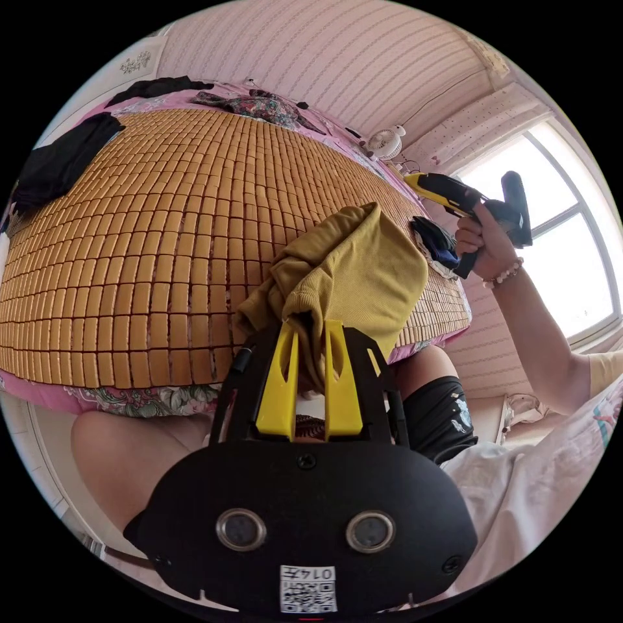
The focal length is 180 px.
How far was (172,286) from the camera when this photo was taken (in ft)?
0.585

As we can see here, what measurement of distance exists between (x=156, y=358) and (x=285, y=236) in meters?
0.265

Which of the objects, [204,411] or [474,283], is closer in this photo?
[204,411]

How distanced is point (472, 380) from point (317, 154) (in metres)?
2.042

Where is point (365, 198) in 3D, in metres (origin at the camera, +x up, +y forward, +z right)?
(0.413, 0.543, 0.178)

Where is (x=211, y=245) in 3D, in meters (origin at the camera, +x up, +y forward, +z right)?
(0.100, 0.221, -0.146)

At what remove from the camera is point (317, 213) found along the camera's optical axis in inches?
14.50

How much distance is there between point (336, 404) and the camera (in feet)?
0.228

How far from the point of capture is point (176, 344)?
0.542 feet

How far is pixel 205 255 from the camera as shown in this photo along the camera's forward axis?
212 millimetres

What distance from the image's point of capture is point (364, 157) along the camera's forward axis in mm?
815

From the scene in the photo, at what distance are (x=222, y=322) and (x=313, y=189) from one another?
15.71 inches

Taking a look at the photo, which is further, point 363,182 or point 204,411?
point 363,182

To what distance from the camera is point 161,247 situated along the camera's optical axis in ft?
0.584

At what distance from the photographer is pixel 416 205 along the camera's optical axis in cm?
99.1

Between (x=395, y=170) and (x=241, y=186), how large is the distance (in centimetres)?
134.9

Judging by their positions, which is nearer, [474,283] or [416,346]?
[416,346]

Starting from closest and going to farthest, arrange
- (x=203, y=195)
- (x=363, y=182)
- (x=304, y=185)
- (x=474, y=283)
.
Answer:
(x=203, y=195)
(x=304, y=185)
(x=363, y=182)
(x=474, y=283)

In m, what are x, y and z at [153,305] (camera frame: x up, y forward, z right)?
(0.013, 0.159, -0.184)

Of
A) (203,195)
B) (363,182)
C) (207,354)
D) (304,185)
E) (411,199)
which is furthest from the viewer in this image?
(411,199)

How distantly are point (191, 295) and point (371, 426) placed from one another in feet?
0.742

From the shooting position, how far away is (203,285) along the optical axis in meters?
0.202

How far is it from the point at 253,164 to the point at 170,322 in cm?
38.8
